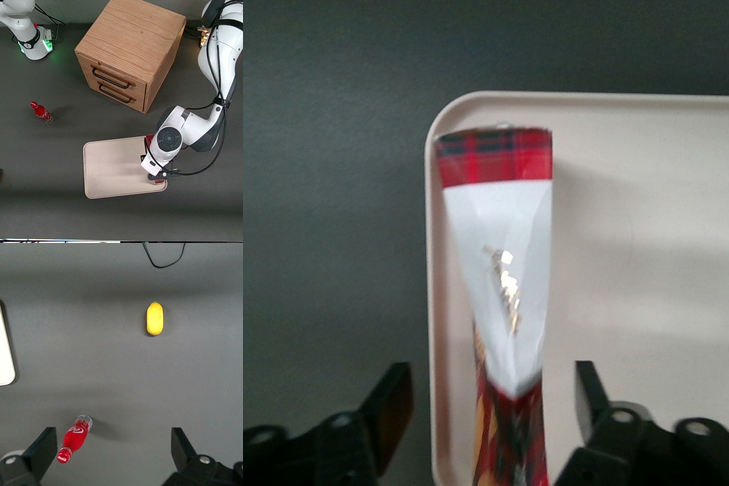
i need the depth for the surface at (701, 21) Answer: 21.5 centimetres.
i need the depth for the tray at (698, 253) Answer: 23.1 centimetres.
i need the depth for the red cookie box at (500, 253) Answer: 13.1 centimetres.
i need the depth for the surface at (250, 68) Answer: 24.1 centimetres.
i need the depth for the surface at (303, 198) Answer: 24.9 centimetres.
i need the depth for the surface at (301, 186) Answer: 24.8 centimetres.
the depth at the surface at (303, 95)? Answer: 24.0 centimetres.
